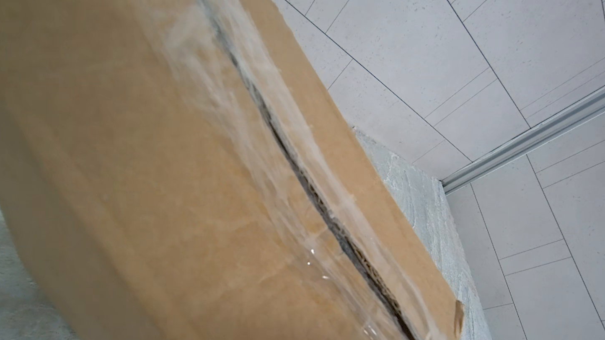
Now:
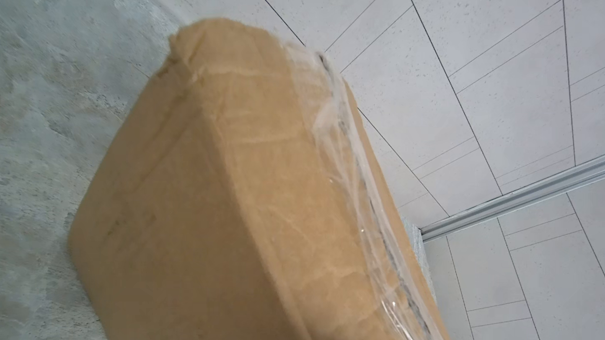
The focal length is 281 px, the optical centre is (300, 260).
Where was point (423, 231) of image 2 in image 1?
[445, 182]
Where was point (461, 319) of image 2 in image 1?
[493, 268]
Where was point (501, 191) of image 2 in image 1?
[529, 123]
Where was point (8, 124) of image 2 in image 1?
hidden
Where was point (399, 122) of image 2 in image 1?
[403, 66]
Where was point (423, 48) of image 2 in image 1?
out of view
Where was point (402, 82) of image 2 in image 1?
[399, 21]
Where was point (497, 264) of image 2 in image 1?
[529, 205]
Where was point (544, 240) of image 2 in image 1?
[582, 170]
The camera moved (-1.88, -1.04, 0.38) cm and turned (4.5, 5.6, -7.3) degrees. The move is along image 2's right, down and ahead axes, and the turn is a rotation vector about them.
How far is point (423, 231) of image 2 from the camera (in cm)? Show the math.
Match in image 1: (445, 182)
Lens distortion: small
Without the rotation = (445, 182) rotated by (-4.5, -5.6, 7.3) degrees = (417, 224)
Disparity in y = 224 - 231 = -7 px, too small to triangulate
Depth ≈ 80.1 cm
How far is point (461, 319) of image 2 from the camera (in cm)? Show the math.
Match in image 1: (493, 268)
Lens distortion: small
Without the rotation = (493, 268) rotated by (-4.5, -5.6, 7.3) degrees = (453, 311)
Disparity in x = 453 - 461 = -8 px, too small to triangulate
Depth ≈ 70.8 cm
